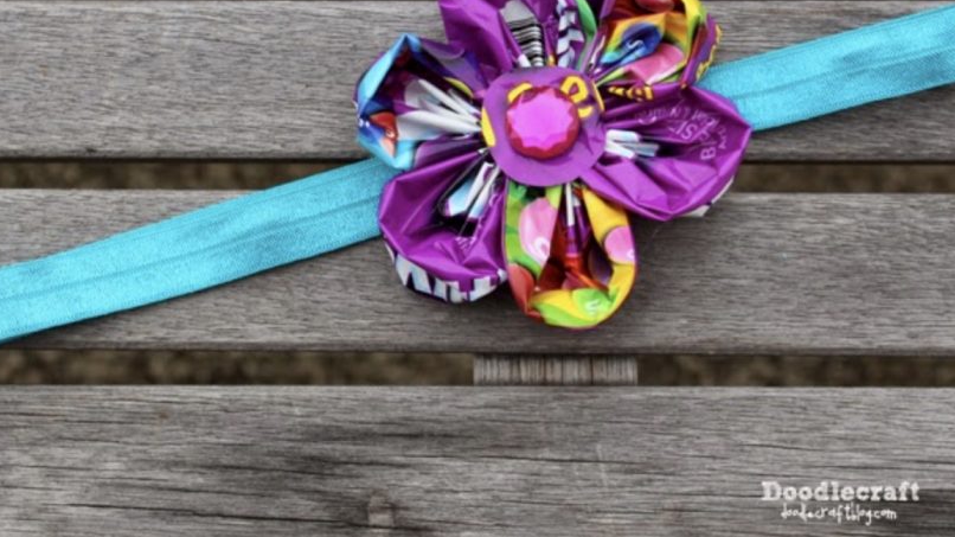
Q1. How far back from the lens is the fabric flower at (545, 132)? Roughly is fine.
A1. 342mm

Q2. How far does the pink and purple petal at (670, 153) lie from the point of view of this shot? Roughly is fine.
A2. 352mm

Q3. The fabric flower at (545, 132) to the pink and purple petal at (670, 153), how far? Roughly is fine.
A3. 30mm

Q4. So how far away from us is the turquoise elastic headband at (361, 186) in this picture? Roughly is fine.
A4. 363mm

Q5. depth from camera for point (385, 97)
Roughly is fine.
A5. 350mm

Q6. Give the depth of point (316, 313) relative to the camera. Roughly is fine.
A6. 365mm

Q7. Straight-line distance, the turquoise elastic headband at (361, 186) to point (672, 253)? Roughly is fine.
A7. 71mm

